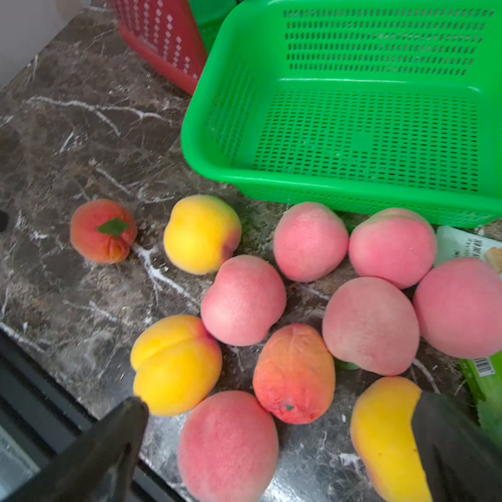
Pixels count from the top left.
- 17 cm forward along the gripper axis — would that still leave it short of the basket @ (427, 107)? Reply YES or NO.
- YES
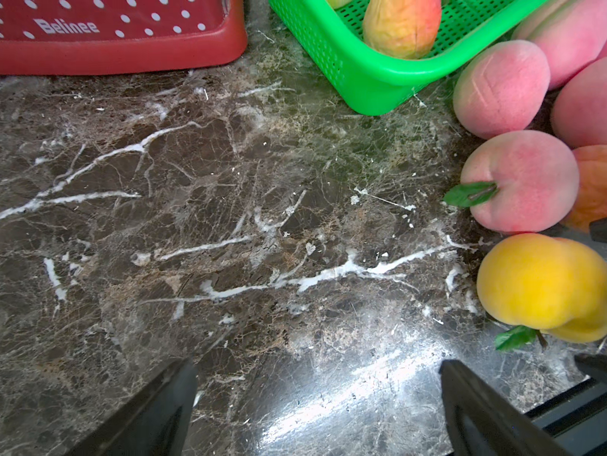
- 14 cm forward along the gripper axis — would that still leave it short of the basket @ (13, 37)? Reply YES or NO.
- YES
